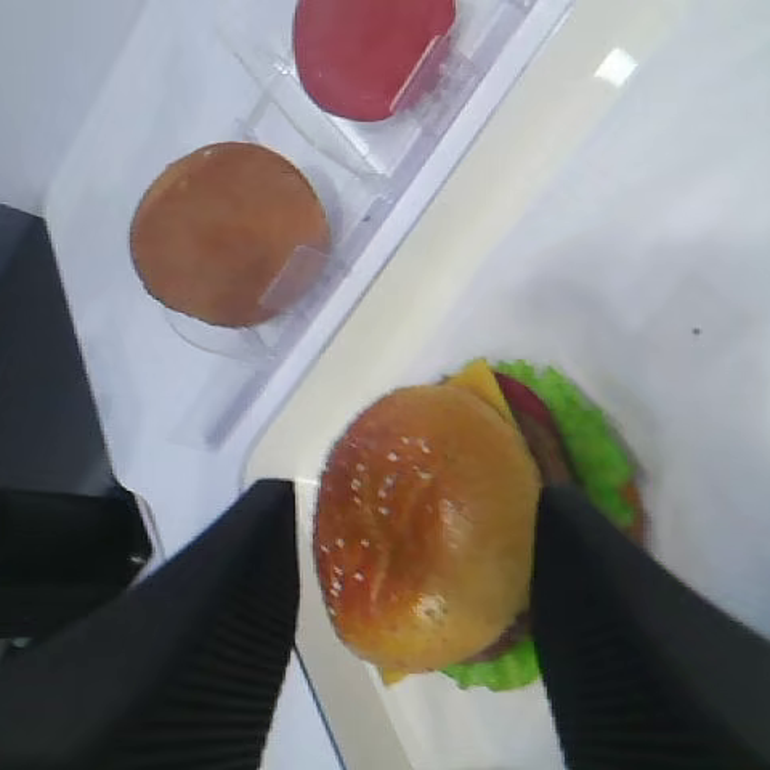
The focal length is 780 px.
Prompt: How far away from the viewer does the bun located at (x=430, y=480) sit? Answer in cm.
Response: 23.4 cm.

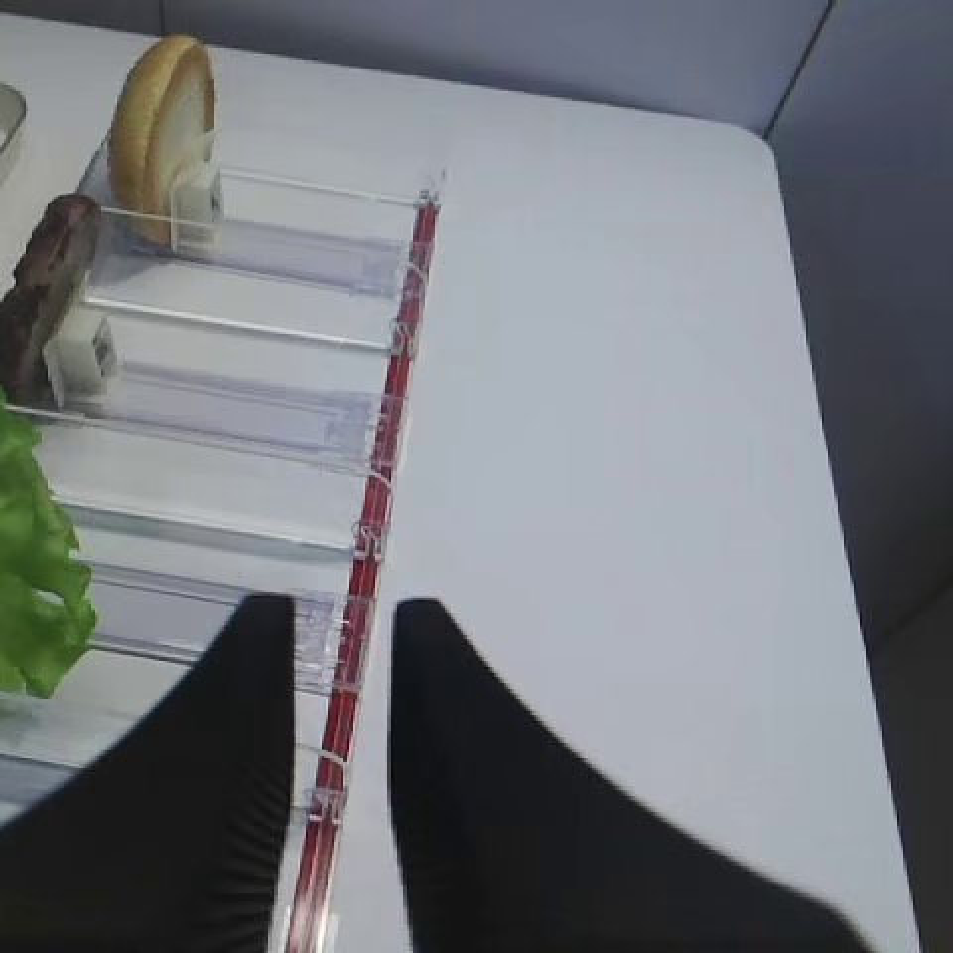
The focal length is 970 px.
Prompt: How far away from the viewer does the red strip sit? Answer in cm.
Response: 42.3 cm.

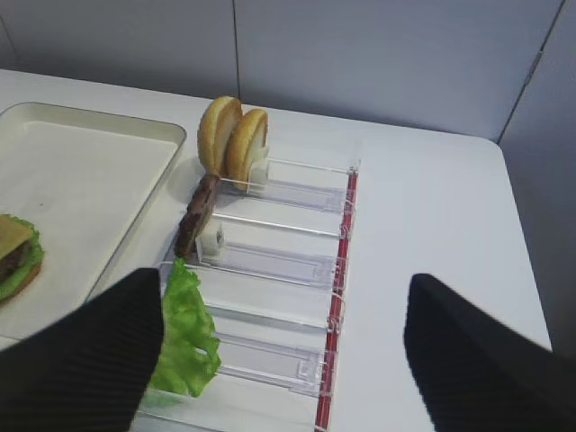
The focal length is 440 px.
Prompt: How far away from the viewer does the bun located at (x=222, y=114) sit? Answer in cm.
Response: 47.3 cm.

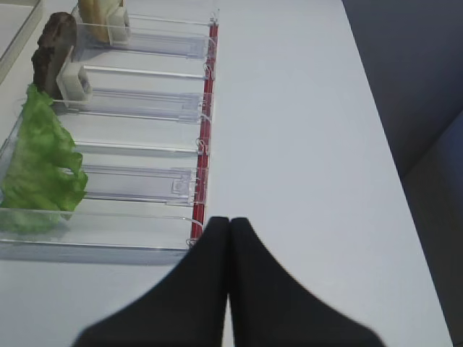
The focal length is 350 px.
Prompt: How far away from the viewer does the bun located at (x=94, y=11) sit? Answer in cm.
Response: 38.6 cm.

